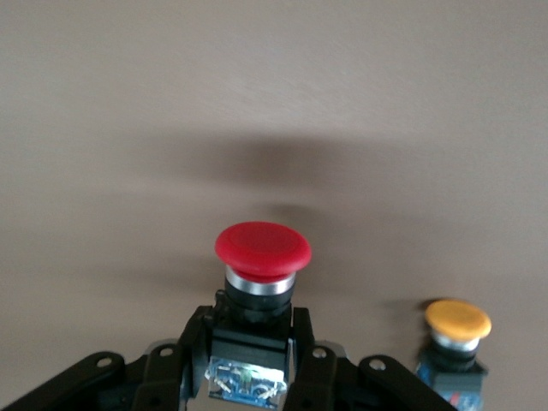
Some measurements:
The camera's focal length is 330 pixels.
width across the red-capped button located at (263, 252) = 37 millimetres.
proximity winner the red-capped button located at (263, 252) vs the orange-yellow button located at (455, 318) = The red-capped button.
